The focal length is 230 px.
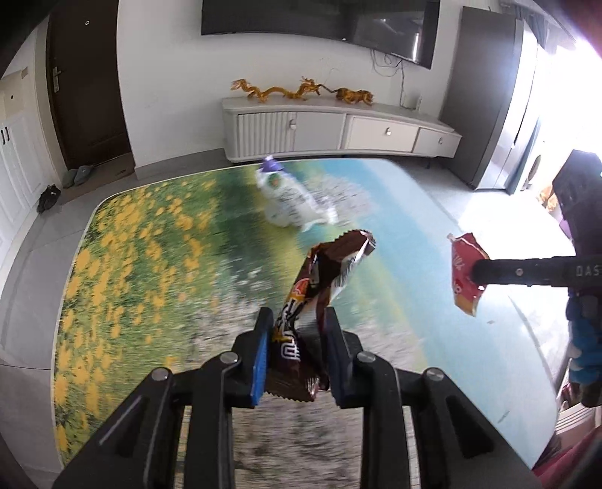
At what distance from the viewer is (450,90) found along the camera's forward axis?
130.9 centimetres

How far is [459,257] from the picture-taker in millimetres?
145

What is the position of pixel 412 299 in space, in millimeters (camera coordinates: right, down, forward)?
(119, 48, 216)

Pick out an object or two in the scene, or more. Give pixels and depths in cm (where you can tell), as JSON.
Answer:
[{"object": "low TV cabinet", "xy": [339, 128], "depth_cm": 112.4}, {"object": "white crumpled wrapper", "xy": [290, 199], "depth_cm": 24.1}, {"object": "landscape-print rug", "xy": [151, 263], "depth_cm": 22.0}, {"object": "dark door", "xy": [87, 87]}, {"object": "brown snack wrapper", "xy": [320, 275], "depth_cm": 11.4}, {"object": "red packet", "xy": [465, 275], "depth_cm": 13.7}]

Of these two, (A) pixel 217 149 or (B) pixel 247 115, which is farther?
(A) pixel 217 149

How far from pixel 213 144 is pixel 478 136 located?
1997mm

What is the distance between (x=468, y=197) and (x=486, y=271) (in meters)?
1.782

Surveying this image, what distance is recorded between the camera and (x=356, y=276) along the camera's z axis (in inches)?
9.10

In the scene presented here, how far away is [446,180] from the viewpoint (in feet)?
4.963

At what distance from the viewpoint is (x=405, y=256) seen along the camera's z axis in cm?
25.6

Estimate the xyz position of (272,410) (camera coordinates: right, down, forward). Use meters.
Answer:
(-0.018, 0.116, 0.142)

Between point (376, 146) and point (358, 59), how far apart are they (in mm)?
619

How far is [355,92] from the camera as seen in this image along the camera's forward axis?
44.16 inches

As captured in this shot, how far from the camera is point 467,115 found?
1265mm

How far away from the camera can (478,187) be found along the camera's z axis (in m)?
1.455

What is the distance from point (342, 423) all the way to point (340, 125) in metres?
1.293

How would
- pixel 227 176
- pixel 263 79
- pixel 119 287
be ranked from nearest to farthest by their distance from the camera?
pixel 119 287
pixel 227 176
pixel 263 79

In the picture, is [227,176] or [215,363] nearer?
[215,363]
